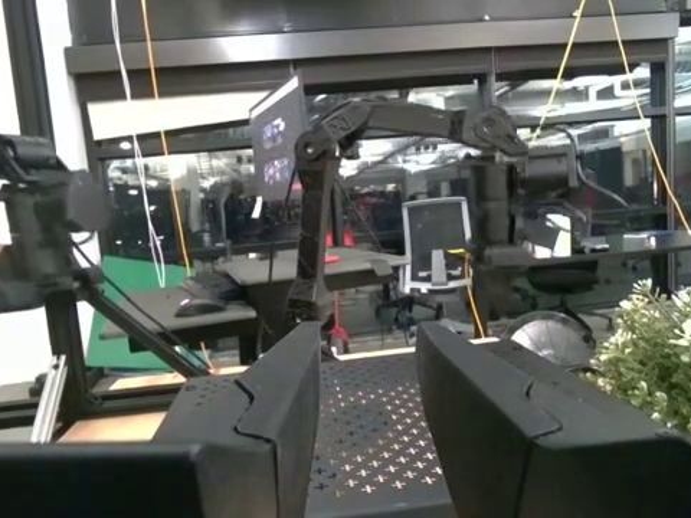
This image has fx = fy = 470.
Of the surface at [625, 337] and the surface at [236, 87], which has the smaller depth?
Answer:
surface at [625, 337]
Of the surface at [298, 407] and the surface at [190, 66], which has the smaller depth?
Answer:
surface at [298, 407]
How much is the distance from the surface at [233, 174] to the surface at [216, 243]? Use m. Digits only.
Answer:
0.55
I need to know: is the surface at [216, 243] over 8 m from the camera?
Answer:
No
How far off is the surface at [233, 174] from whoever took this picture? Use m. Digits only.
Answer:
3.57
